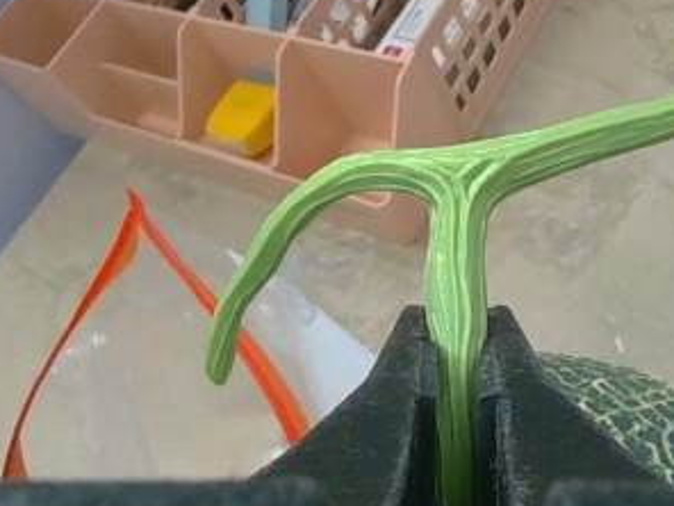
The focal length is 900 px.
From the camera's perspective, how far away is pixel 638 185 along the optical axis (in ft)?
1.526

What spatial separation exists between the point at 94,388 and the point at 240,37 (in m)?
0.222

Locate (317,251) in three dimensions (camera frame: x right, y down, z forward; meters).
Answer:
(-0.010, -0.001, 0.534)

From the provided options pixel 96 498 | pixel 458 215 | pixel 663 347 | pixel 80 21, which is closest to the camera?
pixel 96 498

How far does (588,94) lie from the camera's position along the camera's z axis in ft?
1.672

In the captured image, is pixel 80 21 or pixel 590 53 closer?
pixel 590 53

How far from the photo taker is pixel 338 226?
53.6 cm

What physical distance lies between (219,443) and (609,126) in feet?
1.294

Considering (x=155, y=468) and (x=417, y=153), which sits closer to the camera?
(x=417, y=153)

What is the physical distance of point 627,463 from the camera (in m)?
0.081

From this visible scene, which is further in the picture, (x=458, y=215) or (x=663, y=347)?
(x=663, y=347)

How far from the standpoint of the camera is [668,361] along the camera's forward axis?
411 millimetres

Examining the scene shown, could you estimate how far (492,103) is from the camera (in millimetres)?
533

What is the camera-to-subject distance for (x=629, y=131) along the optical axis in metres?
0.134

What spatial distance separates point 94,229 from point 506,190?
52.5 centimetres

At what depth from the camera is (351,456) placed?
0.086m

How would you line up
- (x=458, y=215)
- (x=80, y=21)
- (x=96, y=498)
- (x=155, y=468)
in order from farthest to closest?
(x=80, y=21), (x=155, y=468), (x=458, y=215), (x=96, y=498)

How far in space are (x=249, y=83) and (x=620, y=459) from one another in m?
0.497

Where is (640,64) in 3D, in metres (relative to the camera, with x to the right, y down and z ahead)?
(0.178, -0.111, 0.504)

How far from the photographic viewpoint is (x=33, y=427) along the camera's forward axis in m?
0.556

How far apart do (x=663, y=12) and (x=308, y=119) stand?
22.4 cm

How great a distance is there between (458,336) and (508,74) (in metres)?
0.442

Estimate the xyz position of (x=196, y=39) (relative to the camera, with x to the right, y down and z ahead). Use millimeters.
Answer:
(-83, -128, 551)
